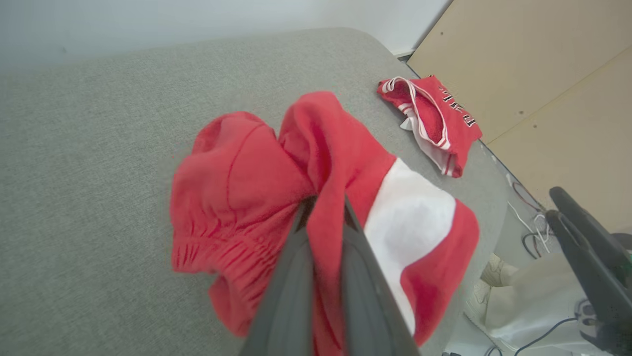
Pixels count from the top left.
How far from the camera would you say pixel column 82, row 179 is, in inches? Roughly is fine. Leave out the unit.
7

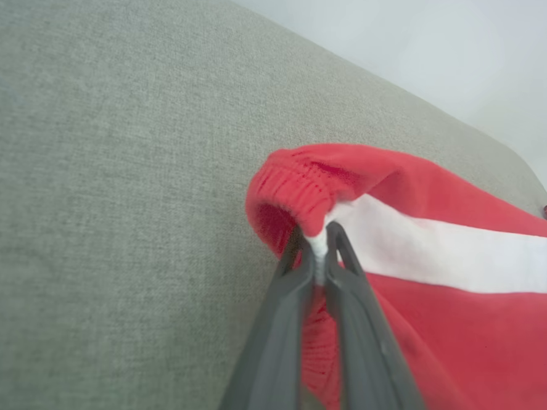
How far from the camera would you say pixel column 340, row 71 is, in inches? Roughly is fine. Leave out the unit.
12

